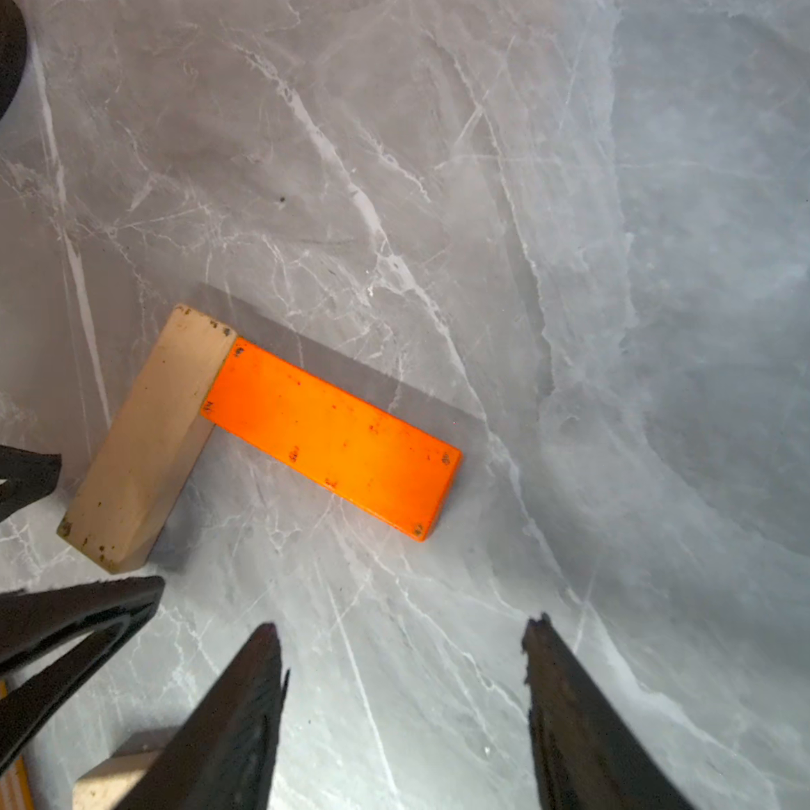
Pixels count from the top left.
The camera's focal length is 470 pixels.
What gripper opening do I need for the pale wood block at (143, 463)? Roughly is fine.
33 millimeters
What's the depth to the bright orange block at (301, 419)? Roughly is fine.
157 millimeters
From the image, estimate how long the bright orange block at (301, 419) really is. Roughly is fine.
89 millimeters
